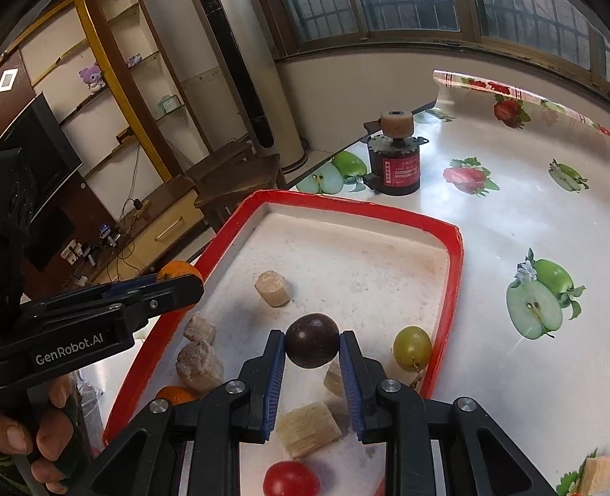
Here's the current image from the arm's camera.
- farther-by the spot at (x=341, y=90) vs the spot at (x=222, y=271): 1.210 m.
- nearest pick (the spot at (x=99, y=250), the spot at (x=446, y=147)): The spot at (x=446, y=147).
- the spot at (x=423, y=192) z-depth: 0.265 m.
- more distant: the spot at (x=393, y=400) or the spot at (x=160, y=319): The spot at (x=160, y=319).
